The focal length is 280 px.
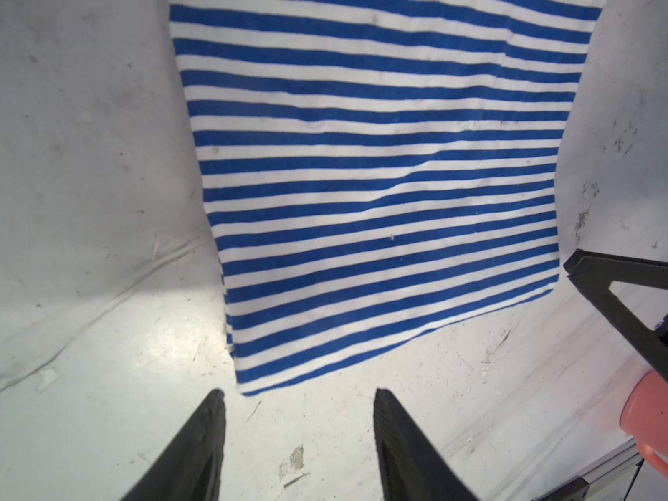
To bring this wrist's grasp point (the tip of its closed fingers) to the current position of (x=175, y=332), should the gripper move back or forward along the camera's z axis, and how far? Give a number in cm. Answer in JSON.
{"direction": "forward", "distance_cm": 2.8}

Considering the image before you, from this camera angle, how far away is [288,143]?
11.1 centimetres

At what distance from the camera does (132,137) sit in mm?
96

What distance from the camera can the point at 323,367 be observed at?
12.4cm

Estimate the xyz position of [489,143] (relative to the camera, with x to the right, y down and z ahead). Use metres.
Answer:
(0.080, -0.052, 0.157)

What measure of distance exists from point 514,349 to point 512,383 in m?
0.037

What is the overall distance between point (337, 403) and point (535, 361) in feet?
0.690

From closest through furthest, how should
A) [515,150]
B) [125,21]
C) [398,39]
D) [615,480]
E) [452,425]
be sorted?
1. [125,21]
2. [398,39]
3. [515,150]
4. [452,425]
5. [615,480]

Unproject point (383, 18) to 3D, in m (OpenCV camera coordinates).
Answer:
(0.019, -0.085, 0.113)

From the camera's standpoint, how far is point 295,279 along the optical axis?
11.8 centimetres

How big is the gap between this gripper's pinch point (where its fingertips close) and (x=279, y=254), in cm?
5.5

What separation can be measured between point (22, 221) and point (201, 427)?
0.093 metres

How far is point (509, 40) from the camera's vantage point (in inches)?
5.61

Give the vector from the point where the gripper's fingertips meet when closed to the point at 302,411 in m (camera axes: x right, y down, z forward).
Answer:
(-0.009, 0.041, 0.076)

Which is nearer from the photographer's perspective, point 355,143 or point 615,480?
point 355,143

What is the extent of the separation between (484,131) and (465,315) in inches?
3.55

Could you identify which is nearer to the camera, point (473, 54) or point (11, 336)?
point (11, 336)

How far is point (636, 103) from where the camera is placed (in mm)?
245

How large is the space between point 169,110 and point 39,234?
0.207ft

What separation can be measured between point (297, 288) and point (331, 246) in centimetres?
2.3

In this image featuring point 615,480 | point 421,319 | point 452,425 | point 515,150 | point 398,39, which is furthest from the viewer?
point 615,480

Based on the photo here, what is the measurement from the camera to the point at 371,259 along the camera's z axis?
0.134 metres

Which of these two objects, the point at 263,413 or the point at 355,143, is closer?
the point at 355,143

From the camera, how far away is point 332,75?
0.110 meters

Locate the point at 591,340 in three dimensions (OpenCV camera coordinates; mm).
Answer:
(266, 87, 328)

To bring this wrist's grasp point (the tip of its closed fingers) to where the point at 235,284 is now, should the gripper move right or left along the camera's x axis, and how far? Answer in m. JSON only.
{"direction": "left", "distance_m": 0.028}

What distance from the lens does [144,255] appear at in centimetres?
10.8
